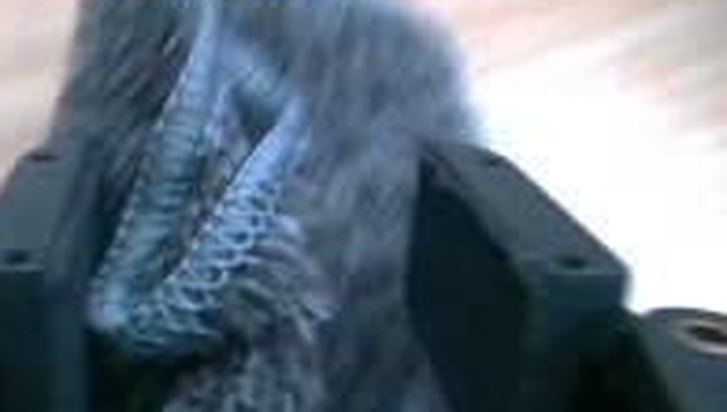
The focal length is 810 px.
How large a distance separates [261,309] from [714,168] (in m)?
0.118

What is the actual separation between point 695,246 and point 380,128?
0.068 metres

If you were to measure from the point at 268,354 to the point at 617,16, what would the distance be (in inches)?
5.26

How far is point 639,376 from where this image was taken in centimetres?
7.5

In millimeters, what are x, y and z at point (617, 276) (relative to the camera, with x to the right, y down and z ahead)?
(23, 7, 81)

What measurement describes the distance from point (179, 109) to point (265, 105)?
16 millimetres

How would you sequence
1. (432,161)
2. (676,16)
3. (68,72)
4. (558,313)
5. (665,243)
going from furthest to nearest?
(676,16) > (665,243) > (68,72) > (432,161) > (558,313)

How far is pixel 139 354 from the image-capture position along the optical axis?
0.316 feet

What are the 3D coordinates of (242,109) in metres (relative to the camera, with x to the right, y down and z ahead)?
(-0.018, -0.014, 0.116)

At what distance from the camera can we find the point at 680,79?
0.192 m

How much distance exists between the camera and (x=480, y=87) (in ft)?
0.575

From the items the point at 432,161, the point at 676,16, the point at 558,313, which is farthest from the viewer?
the point at 676,16

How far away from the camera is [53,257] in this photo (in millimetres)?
76

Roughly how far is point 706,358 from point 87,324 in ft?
0.209

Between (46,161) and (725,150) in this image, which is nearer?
(46,161)

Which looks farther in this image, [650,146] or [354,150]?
[650,146]

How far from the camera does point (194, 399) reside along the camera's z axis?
9.7cm

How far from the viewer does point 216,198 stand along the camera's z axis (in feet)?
0.335

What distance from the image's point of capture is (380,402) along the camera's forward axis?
120mm

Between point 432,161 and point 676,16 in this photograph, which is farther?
point 676,16

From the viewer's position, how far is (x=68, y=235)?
0.082m

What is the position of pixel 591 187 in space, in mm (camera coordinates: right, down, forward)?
(44, -4, 170)

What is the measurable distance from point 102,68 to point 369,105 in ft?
0.164
